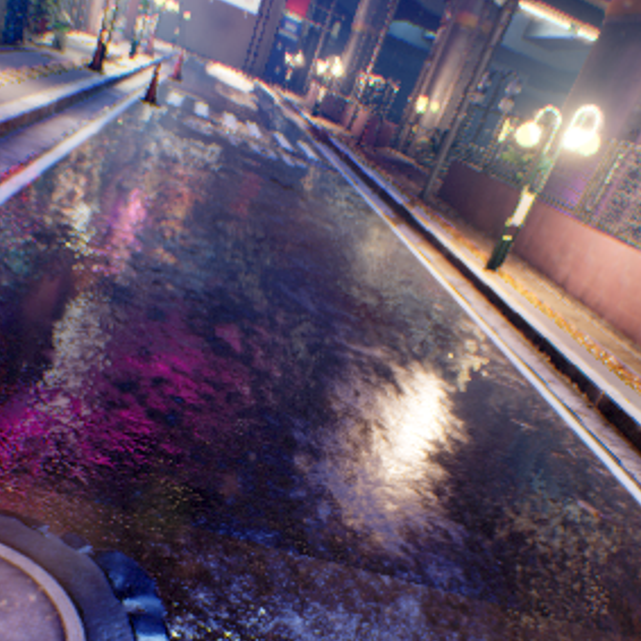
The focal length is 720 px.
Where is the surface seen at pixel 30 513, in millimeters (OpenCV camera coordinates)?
(-1092, 722, 2574)

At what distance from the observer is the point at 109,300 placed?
4978 millimetres

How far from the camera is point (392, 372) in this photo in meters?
5.87

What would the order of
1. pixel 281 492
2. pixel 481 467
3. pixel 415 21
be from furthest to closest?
pixel 415 21 > pixel 481 467 > pixel 281 492

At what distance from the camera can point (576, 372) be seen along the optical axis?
760cm

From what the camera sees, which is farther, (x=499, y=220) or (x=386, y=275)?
(x=499, y=220)

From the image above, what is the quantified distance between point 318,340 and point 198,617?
11.9 feet

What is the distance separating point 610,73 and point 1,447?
16.9m

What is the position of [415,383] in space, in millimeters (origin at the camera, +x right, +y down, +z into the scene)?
(743, 536, 5817)

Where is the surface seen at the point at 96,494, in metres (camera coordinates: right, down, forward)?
(-0.92, 0.72, 2.84)

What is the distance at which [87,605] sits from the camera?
2234 millimetres

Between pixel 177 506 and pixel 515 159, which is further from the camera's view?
pixel 515 159

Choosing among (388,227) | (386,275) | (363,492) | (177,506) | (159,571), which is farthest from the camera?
(388,227)

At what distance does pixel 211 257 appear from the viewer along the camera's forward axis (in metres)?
7.05

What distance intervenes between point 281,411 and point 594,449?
3021mm

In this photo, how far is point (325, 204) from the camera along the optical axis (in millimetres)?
13074

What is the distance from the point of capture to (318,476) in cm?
373

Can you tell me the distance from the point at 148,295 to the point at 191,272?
0.99 metres

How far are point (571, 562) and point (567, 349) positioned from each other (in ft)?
15.2

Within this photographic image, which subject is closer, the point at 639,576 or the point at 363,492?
the point at 363,492

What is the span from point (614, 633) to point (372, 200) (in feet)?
44.2

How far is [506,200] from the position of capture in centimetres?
1565

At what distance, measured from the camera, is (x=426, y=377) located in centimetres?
610
